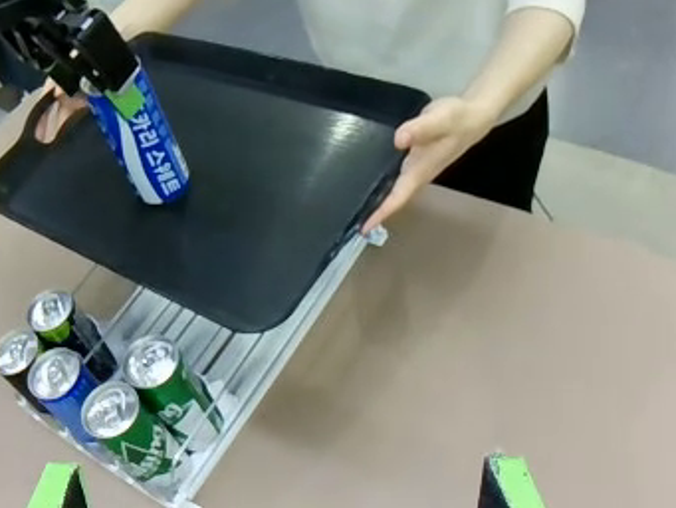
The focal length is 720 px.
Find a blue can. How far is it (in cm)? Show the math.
Position in the image: (129, 116)
Edges: (112, 153), (169, 127)
Size in pixels = √((169 - 112)² + (153 - 127)²) = 63 px
Physical size ≈ 5.1 cm
Distance from the camera = focal length × physical size / size in pixels = 720 × 5.1 / 63 = 58.3 cm
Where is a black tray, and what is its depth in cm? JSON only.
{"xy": [292, 159], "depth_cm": 63.4}
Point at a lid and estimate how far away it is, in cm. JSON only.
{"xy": [54, 374], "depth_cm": 59.7}
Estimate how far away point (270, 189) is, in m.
0.62
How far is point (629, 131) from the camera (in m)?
2.05
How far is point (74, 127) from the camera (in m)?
0.75
